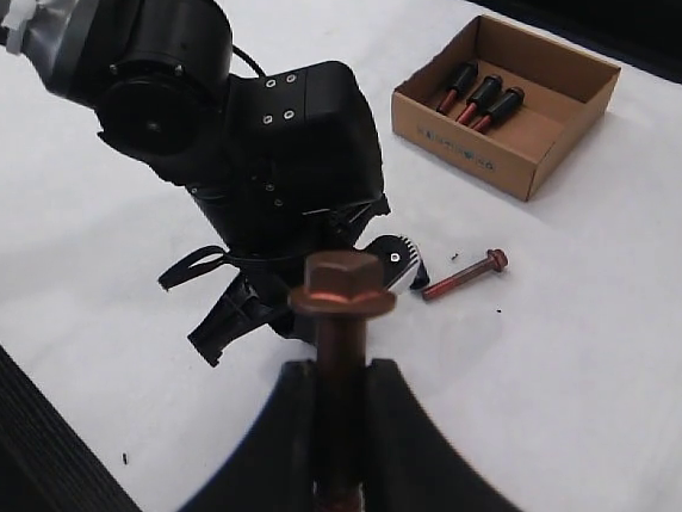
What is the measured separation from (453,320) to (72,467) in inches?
11.71

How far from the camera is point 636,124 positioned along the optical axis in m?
0.54

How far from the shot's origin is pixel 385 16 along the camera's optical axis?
25.56 inches

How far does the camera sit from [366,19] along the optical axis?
0.65m

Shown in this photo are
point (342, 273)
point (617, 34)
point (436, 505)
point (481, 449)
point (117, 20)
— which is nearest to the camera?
point (436, 505)

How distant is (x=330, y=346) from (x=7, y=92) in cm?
68.0

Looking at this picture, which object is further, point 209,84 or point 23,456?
point 23,456

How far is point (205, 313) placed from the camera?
18.85 inches

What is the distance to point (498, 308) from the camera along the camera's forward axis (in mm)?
457

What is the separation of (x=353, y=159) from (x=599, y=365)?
0.27m

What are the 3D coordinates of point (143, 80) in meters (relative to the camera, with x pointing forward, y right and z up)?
(0.231, -0.080, 0.071)

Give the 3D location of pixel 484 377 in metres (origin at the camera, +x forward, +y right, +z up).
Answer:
(0.431, 0.104, -0.088)

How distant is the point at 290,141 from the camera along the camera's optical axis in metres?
0.26

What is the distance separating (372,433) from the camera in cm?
8.4

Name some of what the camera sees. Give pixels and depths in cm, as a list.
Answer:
- loose bolt (465, 273): 46.6 cm
- box (475, 155): 50.4 cm

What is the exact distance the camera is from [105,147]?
0.58m

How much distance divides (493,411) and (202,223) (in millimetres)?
291

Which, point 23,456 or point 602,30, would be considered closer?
point 23,456
